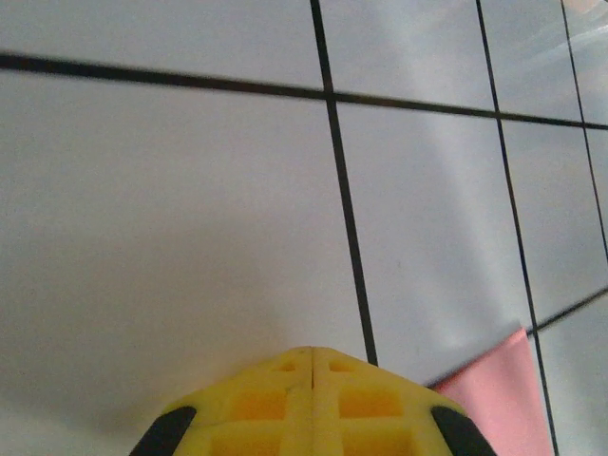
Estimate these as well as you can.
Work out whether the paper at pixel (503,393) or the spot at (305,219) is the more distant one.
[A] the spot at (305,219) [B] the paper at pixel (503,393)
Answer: [B] the paper at pixel (503,393)
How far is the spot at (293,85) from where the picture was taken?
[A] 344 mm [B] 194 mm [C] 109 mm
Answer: [C] 109 mm
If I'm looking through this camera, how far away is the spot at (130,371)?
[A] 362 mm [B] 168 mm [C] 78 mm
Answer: [C] 78 mm
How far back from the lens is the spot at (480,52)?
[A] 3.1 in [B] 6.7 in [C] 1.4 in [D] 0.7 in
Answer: [B] 6.7 in
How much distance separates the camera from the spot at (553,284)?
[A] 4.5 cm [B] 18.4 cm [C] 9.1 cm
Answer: [B] 18.4 cm
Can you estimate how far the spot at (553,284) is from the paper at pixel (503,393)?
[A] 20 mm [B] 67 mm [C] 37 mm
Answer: [B] 67 mm
